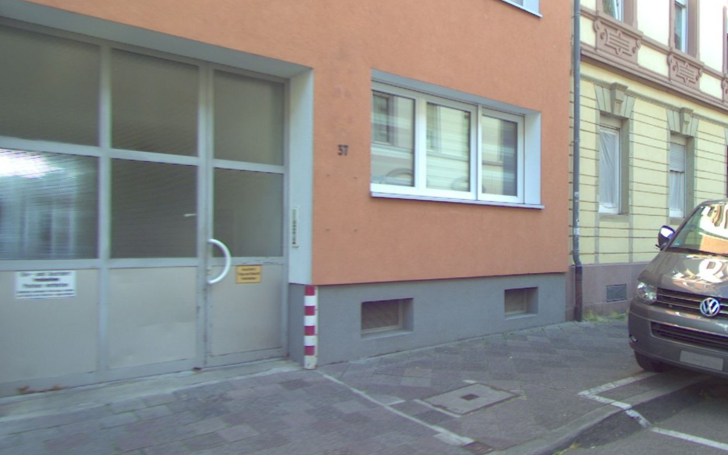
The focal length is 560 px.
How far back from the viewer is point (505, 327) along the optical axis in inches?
307

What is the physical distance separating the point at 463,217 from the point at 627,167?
4659 millimetres

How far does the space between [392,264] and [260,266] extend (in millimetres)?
1517

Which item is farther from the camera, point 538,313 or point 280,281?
point 538,313

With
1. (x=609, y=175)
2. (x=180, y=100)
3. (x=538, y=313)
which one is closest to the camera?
(x=538, y=313)

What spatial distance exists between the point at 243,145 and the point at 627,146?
6.98 m

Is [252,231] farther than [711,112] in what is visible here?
No

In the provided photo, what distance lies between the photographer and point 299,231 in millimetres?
6179

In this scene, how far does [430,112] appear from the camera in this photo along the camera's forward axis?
7.50 metres

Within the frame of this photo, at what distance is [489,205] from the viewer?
24.9 ft

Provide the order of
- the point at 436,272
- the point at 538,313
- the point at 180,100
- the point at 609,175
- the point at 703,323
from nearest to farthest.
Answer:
the point at 703,323, the point at 436,272, the point at 538,313, the point at 180,100, the point at 609,175

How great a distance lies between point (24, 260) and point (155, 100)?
453 centimetres

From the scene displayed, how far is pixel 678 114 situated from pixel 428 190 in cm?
695

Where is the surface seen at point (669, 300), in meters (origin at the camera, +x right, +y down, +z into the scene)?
(2.93, 0.68, 5.17)

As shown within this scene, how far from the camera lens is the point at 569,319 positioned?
8657 mm

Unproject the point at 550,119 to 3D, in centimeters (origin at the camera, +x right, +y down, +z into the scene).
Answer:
(283, -158, 839)

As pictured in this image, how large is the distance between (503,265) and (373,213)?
237 centimetres

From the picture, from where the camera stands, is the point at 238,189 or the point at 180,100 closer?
the point at 238,189

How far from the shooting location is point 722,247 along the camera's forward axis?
5.45m

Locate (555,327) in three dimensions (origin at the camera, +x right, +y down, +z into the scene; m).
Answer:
(2.82, 1.42, 8.07)

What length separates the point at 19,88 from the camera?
27.6 ft

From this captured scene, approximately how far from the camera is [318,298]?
6022 mm

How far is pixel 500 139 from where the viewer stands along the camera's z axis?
840 centimetres
